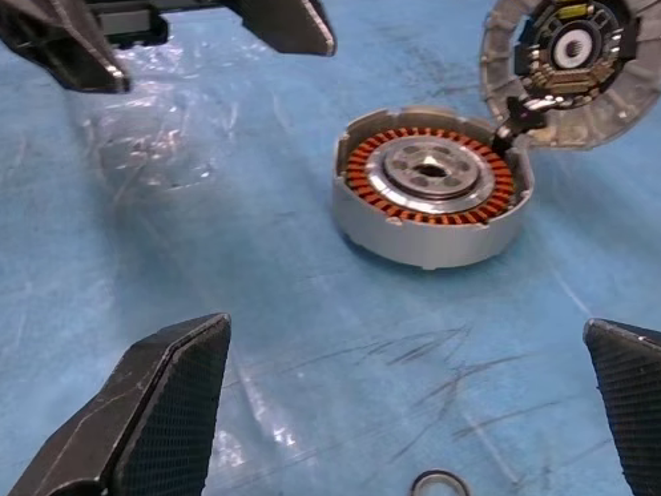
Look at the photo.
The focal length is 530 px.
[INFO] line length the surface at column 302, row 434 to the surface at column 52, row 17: 14.1 cm
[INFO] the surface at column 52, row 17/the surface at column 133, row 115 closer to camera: the surface at column 52, row 17
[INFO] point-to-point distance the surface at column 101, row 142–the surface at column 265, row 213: 11.1 cm
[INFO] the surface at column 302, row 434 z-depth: 17.7 cm
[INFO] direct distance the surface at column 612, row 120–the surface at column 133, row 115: 25.8 cm
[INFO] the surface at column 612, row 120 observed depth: 22.9 cm
